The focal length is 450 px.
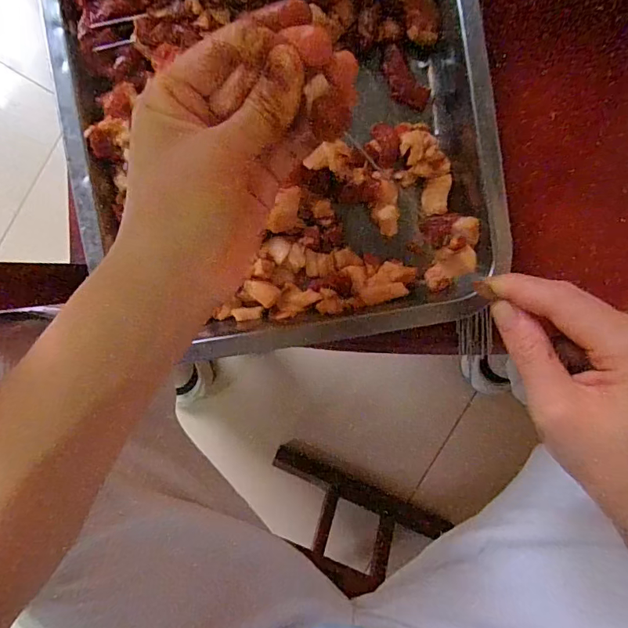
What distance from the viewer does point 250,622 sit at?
363mm

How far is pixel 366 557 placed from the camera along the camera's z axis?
0.721 metres

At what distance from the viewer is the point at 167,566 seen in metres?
0.346

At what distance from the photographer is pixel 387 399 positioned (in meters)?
0.773

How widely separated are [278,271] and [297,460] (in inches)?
20.55

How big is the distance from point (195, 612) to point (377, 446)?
1.526ft

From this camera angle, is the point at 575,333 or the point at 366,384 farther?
the point at 366,384

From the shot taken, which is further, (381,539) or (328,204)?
(381,539)

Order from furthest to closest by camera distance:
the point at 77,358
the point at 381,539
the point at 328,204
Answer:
the point at 381,539 → the point at 328,204 → the point at 77,358

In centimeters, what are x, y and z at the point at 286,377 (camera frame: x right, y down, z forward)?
(-4.5, 10.6, 75.2)

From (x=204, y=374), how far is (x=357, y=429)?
27.1cm

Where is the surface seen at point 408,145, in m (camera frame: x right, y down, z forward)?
(0.062, -0.111, 0.296)

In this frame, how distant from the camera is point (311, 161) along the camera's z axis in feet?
0.924

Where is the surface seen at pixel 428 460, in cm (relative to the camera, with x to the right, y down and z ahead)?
(19.3, 24.5, 75.7)

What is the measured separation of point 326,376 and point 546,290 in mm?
567

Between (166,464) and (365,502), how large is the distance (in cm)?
44.6

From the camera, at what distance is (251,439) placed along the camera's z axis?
0.743 m

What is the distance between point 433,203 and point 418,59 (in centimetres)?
9.7

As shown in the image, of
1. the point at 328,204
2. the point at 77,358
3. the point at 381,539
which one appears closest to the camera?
the point at 77,358

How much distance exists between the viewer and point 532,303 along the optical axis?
0.218 metres

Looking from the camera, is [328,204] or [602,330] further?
[328,204]

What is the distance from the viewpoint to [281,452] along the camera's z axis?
0.747 meters

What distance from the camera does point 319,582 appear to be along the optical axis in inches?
16.98
